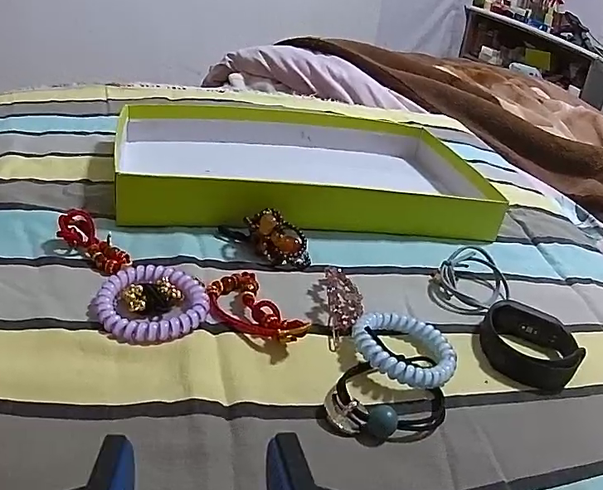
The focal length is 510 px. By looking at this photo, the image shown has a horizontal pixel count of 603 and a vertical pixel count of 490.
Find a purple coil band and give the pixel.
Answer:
[151,303]

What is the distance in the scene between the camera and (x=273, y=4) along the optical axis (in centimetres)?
161.5

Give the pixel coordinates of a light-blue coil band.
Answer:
(404,347)

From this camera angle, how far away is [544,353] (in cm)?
27.4

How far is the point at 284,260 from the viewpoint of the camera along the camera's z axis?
294mm

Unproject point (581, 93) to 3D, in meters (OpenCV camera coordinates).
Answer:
(1.369, -0.756, 2.120)

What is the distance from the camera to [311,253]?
1.017 ft

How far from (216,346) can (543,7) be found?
112.94 inches

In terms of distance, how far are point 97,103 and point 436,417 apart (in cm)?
44.8

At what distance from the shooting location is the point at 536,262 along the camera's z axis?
0.372 metres

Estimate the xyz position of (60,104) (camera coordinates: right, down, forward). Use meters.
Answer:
(-0.243, -0.154, 0.477)

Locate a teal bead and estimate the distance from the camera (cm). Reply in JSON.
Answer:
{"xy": [384, 410], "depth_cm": 19.9}

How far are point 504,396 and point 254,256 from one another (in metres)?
0.159

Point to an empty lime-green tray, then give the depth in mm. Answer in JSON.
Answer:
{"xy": [312, 204], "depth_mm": 320}

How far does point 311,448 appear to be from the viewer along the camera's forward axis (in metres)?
0.186

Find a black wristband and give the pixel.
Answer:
(532, 345)

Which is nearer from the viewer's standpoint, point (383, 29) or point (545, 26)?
point (383, 29)

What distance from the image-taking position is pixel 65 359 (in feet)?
0.647

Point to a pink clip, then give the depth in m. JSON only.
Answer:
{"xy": [342, 293], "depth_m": 0.276}

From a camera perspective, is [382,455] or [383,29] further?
[383,29]

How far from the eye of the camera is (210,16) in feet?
4.868

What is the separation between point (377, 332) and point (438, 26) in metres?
2.384

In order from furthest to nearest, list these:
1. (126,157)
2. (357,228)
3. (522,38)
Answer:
(522,38) → (126,157) → (357,228)
